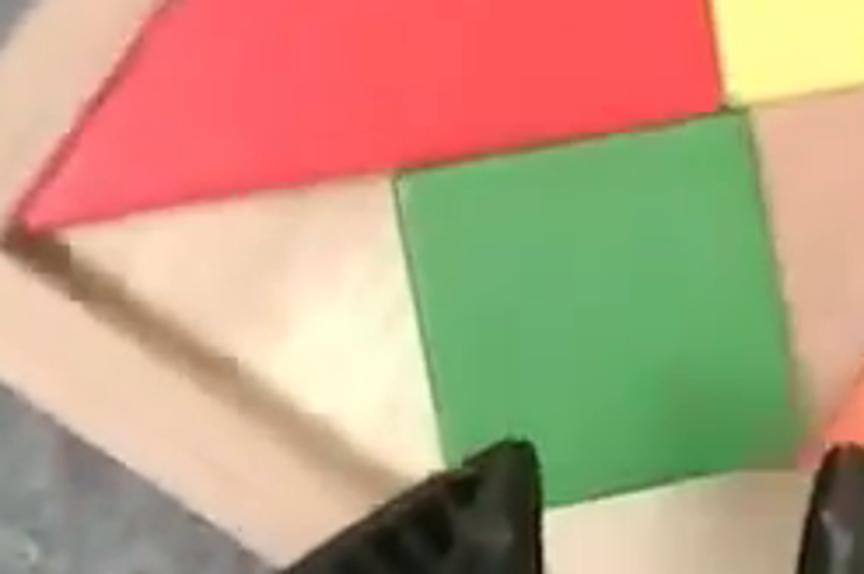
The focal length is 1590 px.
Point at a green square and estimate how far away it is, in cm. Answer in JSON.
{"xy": [596, 278], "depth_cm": 16.5}
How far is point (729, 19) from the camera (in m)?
0.164
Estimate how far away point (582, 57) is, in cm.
16.2
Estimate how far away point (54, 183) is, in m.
0.157
